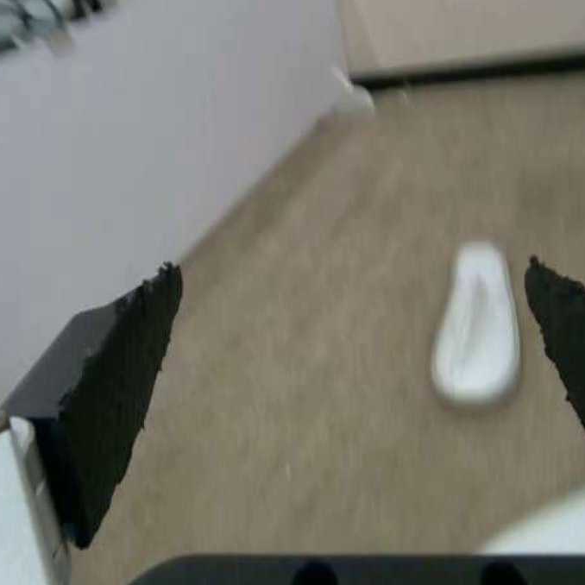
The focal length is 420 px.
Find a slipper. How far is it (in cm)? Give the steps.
Position in the image: (478, 325)
Edge pixels: (440, 324), (518, 324)
Size in the image = 518 - 440 = 78 px
True size ≈ 10.2 cm
Depth = focal length × true size / size in the image = 420 × 10.2 / 78 = 54.9 cm
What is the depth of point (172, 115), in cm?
91.9
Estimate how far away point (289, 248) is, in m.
0.90
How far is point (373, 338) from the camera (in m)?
0.66
